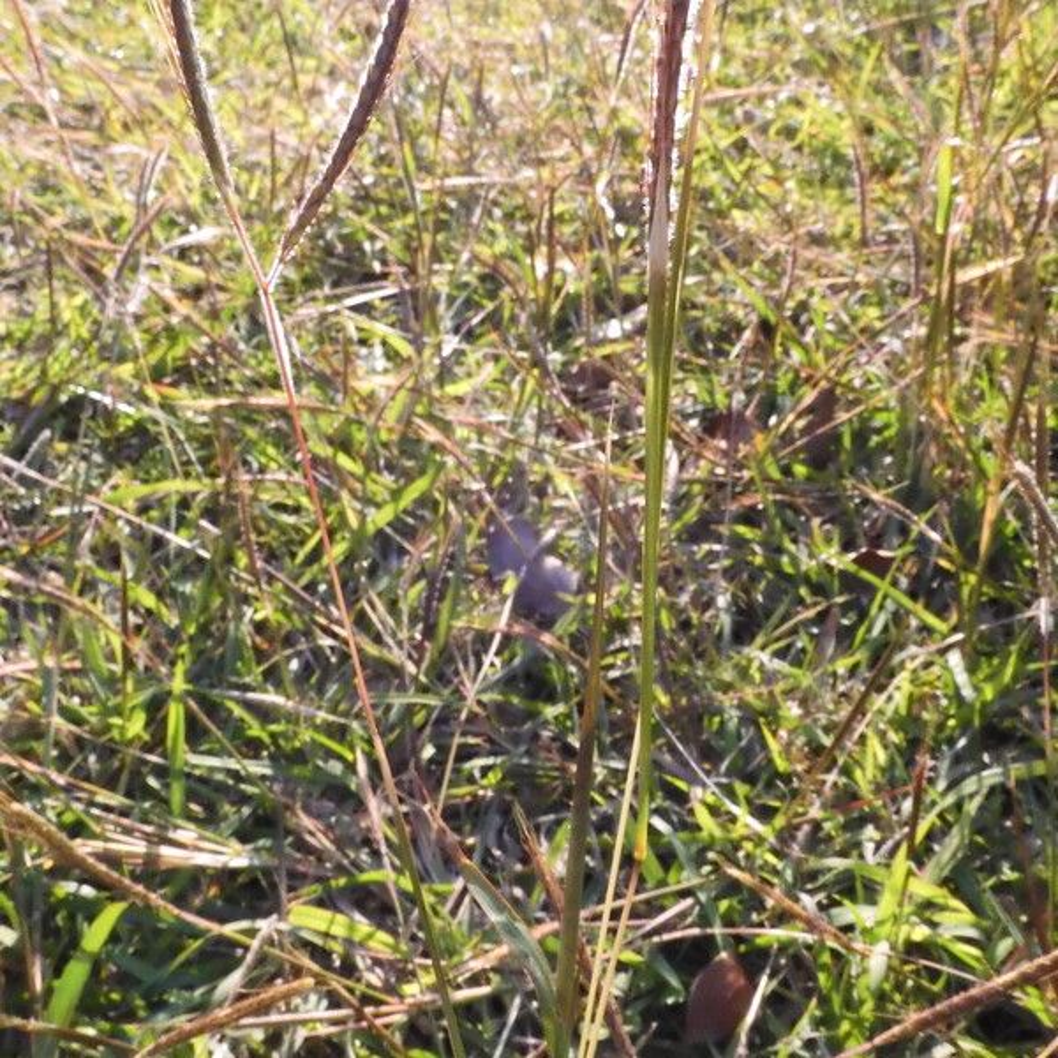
### Distance between the brown dried stalk located at (228, 1016) and the curved grass blade located at (81, 967) please
Roughly is fine.
17cm.

### Distance between point (533, 655) and point (806, 633) please
Roughly is fine.
11cm.

### Distance between point (799, 522) and point (415, 727) please
Roughly is fine.
19cm.

### 150cm: is the curved grass blade located at (81, 967) farther than that from the camera? True or false?
False.

### Depth to the brown dried stalk located at (228, 1016), please. Roughly is fine.
52cm.

